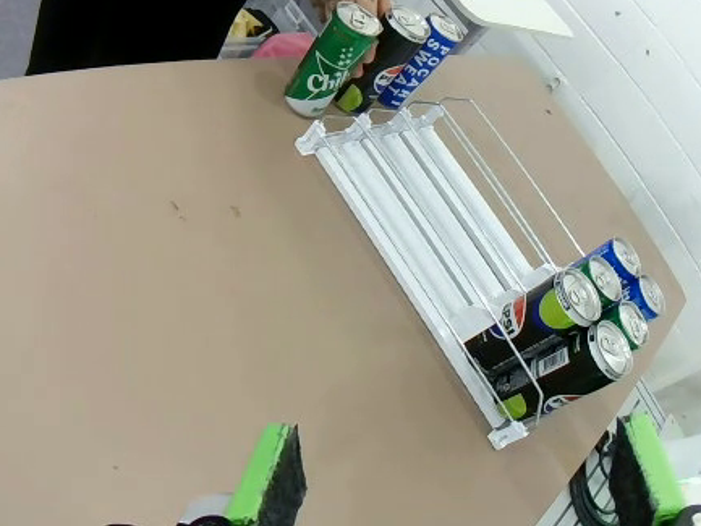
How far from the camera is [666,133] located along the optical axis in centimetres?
177.5

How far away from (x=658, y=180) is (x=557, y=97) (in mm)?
481

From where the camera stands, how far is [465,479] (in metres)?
0.51

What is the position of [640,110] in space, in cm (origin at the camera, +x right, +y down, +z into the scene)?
(100.0, -52.5, 181.2)

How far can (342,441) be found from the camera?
1.513ft

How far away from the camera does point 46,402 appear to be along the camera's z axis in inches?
13.67

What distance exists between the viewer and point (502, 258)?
2.291 feet

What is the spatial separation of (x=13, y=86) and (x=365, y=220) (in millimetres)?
364

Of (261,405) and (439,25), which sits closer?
(261,405)

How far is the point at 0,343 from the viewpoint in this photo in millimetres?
347

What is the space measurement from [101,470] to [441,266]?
403mm

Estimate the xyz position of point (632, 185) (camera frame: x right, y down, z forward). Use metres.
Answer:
(1.009, -0.276, 1.926)

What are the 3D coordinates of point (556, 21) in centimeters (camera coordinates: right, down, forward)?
(56.3, -66.3, 145.2)

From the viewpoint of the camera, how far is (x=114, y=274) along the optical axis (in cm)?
42.1

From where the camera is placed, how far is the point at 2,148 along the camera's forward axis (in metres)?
0.41

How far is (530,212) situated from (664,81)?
1.33 m

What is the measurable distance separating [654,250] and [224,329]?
2.888ft

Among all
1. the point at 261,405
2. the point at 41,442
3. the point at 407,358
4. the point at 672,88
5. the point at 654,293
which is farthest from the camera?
the point at 672,88

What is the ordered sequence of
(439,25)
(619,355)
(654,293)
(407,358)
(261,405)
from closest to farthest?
(261,405)
(619,355)
(407,358)
(654,293)
(439,25)

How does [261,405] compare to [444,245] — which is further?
[444,245]

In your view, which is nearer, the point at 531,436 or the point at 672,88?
the point at 531,436

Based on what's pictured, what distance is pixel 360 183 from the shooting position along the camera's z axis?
2.032ft

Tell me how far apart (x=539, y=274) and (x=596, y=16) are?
5.078 ft
